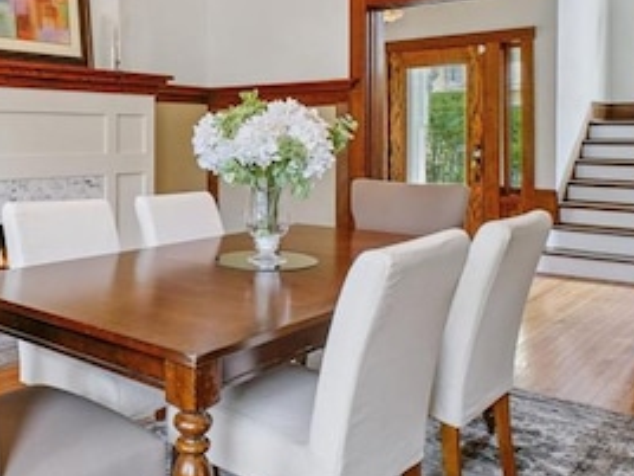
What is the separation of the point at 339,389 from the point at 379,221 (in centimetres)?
210

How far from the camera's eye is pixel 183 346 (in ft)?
4.81

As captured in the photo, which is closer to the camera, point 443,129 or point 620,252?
point 620,252

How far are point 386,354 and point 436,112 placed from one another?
6.40m

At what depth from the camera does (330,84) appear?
5048mm

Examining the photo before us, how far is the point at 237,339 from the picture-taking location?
5.06 ft

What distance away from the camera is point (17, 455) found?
1.51 m

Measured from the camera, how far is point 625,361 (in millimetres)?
4193

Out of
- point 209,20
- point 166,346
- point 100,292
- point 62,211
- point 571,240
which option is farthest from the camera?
point 571,240

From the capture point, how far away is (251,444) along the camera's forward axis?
5.87 feet

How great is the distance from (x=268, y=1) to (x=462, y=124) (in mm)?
2938

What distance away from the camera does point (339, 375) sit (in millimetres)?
1605

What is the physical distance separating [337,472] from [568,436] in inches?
67.7

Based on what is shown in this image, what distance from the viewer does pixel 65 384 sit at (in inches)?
89.0

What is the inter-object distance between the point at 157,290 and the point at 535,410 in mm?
2010

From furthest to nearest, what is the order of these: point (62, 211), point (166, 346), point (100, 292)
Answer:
1. point (62, 211)
2. point (100, 292)
3. point (166, 346)

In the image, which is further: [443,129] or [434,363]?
[443,129]

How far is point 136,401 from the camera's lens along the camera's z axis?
2172 millimetres

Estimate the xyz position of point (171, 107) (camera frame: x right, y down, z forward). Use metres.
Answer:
(-1.13, -1.00, 5.38)

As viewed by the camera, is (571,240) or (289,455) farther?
(571,240)

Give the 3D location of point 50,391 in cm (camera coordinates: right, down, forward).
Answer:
(-70, 40, 184)

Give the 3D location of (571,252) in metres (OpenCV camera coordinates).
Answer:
(2.06, 0.08, 6.62)

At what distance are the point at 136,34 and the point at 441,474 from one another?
3716mm
